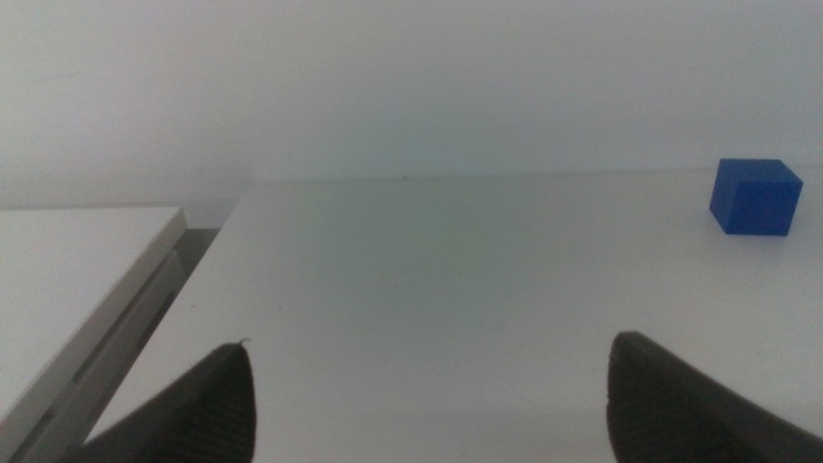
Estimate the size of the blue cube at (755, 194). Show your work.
Actual size ≈ 6.6 cm
Opposite edges: (753, 236), (757, 160)
Apparent size = √((757 - 753)² + (236 - 160)²) = 76 px
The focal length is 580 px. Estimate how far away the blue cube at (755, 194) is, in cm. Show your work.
Distance = focal length × actual size / apparent size = 580 × 6.6 / 76 = 50.4 cm
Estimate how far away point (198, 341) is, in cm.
41.0
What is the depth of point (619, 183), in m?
0.60
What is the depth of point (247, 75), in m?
0.60
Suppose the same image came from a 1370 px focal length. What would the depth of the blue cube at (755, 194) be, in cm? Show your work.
Distance = focal length × actual size / apparent size = 1370 × 6.6 / 76 = 119.0 cm
